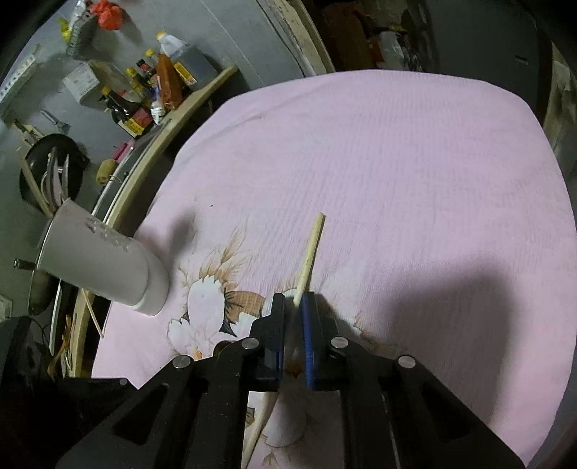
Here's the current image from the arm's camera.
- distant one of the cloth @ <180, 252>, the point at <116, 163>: the point at <116, 163>
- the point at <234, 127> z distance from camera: 9 in
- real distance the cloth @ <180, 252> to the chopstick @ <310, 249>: 5 in
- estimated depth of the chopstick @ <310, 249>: 5 in
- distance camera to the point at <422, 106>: 5 in
